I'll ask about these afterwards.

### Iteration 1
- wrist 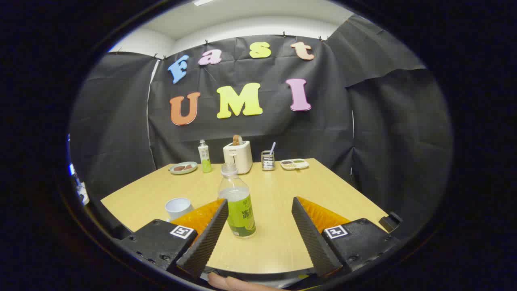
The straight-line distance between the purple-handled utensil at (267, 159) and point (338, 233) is 0.684 m.
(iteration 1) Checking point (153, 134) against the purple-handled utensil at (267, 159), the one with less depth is the purple-handled utensil at (267, 159).

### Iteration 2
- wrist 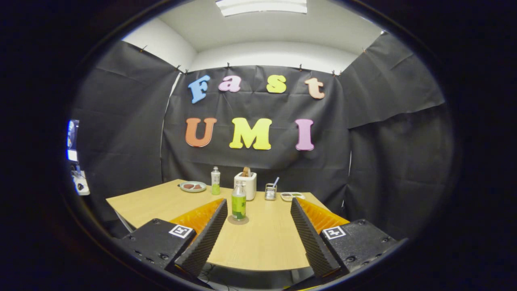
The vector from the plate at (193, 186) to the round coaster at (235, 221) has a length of 0.536 m.
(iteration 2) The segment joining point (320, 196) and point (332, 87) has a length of 1.244 m.
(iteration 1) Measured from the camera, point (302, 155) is 0.980 m away.
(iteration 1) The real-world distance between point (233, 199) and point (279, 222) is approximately 0.176 m.
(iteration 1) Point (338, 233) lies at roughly 0.057 m from the camera.
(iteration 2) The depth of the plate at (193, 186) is 0.823 m.
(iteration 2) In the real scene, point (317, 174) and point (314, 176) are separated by 0.035 m, point to point.
